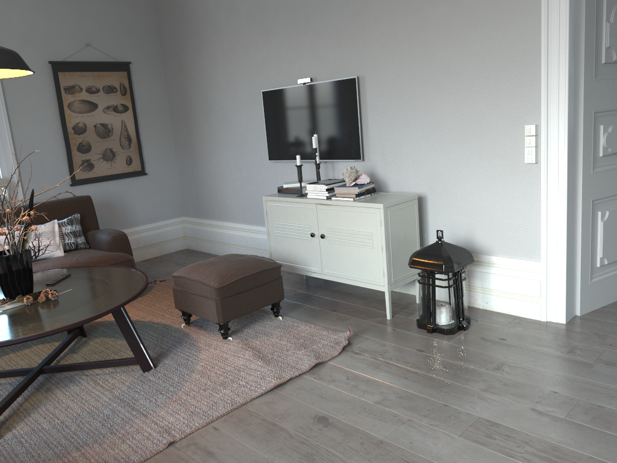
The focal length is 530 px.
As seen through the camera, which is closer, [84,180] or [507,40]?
[507,40]

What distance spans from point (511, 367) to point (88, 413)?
2099 mm

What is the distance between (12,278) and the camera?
2787 millimetres

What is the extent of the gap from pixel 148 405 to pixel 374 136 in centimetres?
234

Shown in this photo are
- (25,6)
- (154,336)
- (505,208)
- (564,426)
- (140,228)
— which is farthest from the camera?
(140,228)

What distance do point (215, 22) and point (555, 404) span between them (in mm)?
4145

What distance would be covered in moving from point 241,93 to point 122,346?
8.24 ft

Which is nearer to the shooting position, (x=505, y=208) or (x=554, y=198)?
(x=554, y=198)

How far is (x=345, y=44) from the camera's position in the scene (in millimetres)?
3881

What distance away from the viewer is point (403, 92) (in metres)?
3.62

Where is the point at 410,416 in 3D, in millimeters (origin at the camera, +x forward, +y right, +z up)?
(2338, 447, -826)

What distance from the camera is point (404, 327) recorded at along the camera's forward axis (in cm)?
329

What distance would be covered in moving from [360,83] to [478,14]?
0.97 metres

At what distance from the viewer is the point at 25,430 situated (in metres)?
2.48

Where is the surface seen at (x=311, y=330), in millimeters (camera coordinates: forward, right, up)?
(3349, 17, -639)

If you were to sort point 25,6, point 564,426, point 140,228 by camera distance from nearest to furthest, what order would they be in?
point 564,426 → point 25,6 → point 140,228

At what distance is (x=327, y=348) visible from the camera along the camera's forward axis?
3068 millimetres

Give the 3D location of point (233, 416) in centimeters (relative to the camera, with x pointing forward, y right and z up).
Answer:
(247, -35, -87)

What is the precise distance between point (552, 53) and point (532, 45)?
13 cm

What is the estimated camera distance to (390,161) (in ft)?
12.5

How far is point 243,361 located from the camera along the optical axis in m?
2.97

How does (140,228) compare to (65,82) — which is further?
(140,228)

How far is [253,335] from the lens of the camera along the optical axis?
3.34 metres
